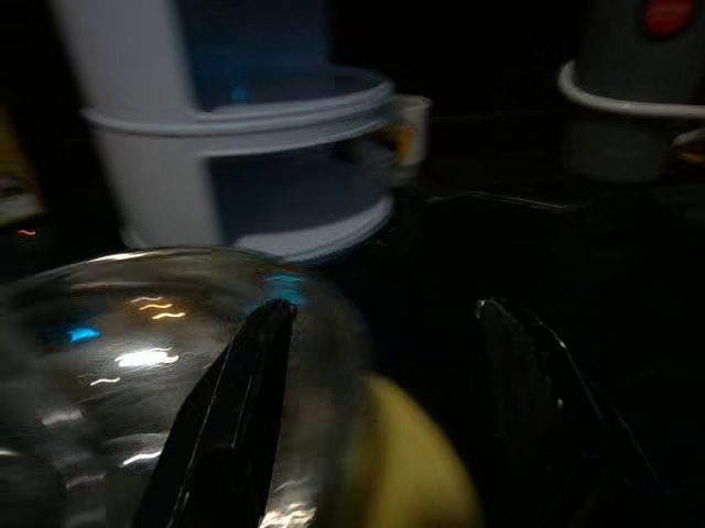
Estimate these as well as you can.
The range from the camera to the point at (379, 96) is 33.2 centimeters.
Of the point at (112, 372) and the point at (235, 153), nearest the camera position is the point at (112, 372).
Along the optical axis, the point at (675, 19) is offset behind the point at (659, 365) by 13.7 centimeters.
